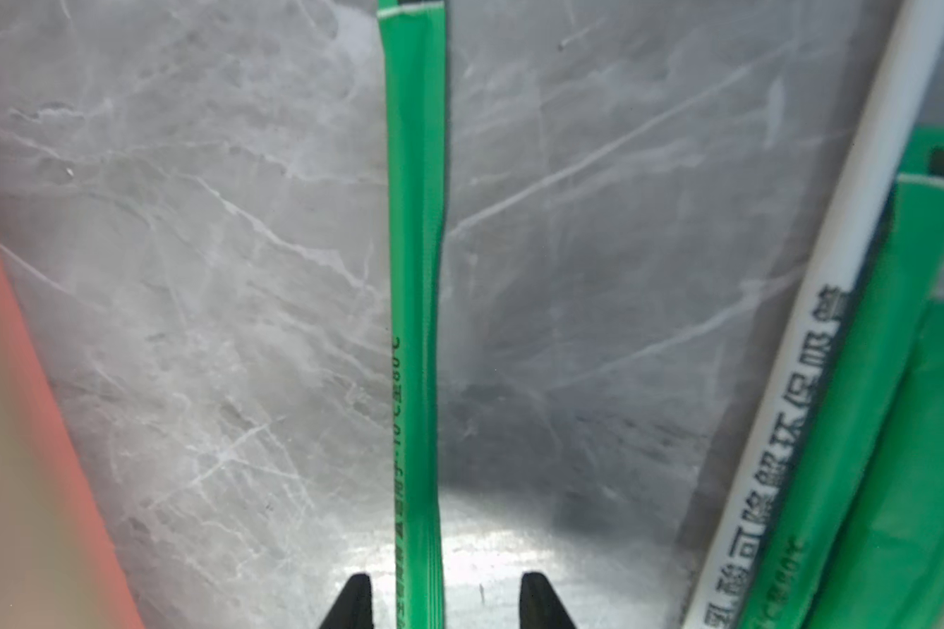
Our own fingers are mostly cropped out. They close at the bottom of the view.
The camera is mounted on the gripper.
> Still short of the green straw at (411, 14) after the jaws advance 9 cm straight ahead?
nope
> Before grasping the green straw at (411, 14), what lateral and vertical alignment move is needed, in cm? A rough figure will do.
left 1 cm / up 10 cm
